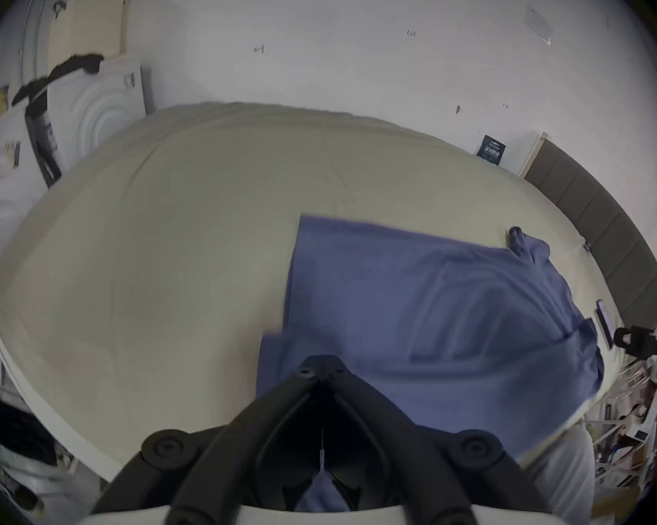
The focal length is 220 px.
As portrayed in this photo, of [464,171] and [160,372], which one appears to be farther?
[464,171]

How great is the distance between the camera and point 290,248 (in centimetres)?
28.0

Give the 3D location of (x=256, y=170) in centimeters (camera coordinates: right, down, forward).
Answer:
(-14.0, -18.2, 39.6)

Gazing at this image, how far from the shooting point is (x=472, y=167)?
67.5cm

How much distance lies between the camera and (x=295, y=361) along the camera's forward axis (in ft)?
0.616

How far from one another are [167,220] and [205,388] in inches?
10.18

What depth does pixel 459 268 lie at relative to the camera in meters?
0.295

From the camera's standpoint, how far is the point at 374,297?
0.251 meters

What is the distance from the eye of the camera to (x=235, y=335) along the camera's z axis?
19.9cm

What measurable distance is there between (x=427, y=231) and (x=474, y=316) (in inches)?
6.37

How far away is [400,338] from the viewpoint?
8.76 inches

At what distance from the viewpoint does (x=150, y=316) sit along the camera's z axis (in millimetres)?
189

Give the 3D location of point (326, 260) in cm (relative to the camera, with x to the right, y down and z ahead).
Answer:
(-0.3, -0.2, 27.6)

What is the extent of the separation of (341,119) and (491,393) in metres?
0.913

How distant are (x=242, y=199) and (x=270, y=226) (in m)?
0.083

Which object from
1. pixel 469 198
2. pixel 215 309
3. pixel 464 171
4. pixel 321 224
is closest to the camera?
pixel 215 309

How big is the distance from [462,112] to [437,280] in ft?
3.422

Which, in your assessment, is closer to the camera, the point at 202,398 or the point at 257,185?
the point at 202,398

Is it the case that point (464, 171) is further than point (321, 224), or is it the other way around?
point (464, 171)

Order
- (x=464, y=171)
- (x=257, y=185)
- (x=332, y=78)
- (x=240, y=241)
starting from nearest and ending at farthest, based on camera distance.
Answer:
(x=240, y=241), (x=257, y=185), (x=464, y=171), (x=332, y=78)

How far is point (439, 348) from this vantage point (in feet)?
0.718

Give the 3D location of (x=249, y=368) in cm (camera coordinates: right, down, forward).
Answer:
(-7.2, 9.9, 18.1)

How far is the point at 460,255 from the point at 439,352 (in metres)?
0.173
